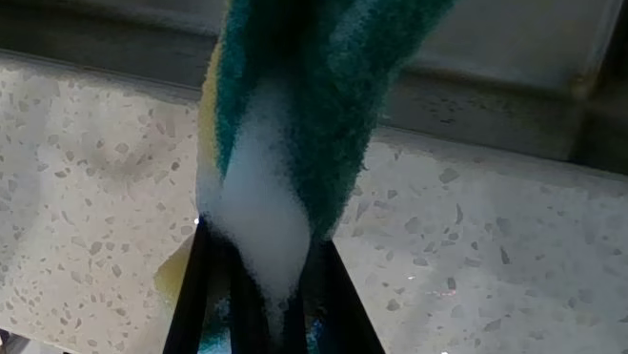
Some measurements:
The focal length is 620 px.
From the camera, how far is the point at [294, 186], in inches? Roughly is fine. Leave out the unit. 4
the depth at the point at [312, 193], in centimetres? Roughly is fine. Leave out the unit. 10
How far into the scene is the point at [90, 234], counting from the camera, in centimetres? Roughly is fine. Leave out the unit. 20
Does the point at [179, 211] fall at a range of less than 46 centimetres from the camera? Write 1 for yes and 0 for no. 1
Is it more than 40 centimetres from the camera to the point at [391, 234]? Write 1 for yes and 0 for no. 0
